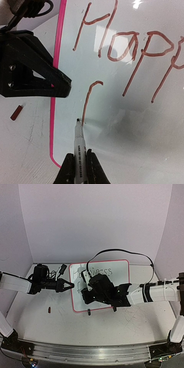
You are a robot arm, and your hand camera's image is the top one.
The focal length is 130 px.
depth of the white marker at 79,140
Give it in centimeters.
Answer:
10.1cm
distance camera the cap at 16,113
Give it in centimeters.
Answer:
28.8cm
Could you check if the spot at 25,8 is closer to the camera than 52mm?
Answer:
No
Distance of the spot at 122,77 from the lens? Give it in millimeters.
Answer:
111mm
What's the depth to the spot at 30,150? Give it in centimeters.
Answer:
24.3cm
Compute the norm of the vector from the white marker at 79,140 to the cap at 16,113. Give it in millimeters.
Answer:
258mm
